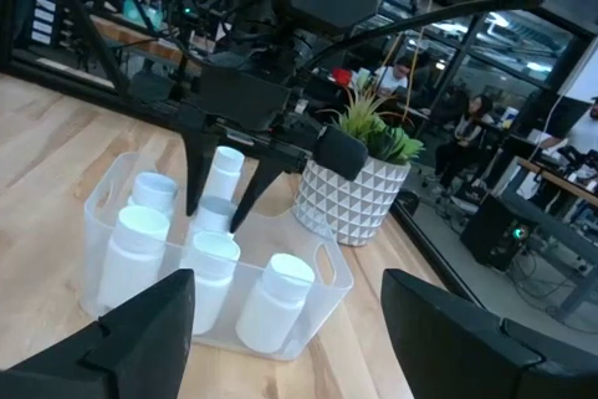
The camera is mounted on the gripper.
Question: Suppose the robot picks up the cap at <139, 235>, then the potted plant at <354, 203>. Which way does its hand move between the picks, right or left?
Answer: right

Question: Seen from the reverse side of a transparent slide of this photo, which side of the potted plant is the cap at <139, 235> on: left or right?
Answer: right

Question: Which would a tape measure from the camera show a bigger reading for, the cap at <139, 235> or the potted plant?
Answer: the potted plant

